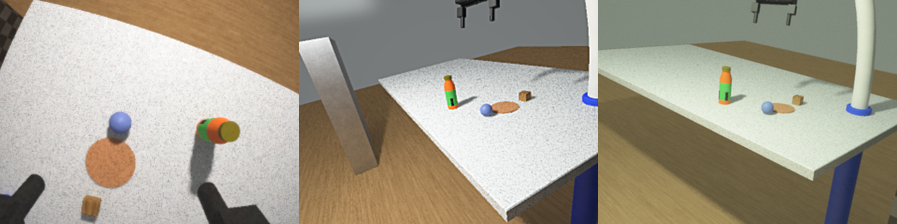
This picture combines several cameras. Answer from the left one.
The cube at (91, 205) vs the bottle at (216, 130), which is nearer the lens? -> bottle
Estimate the true distance between the bottle at (216, 130) and the ball at (120, 123). Give it in cm. Digits only. -> 16.3
The coaster at (110, 162) — depth? Give it in cm. Digits only. -> 41.4
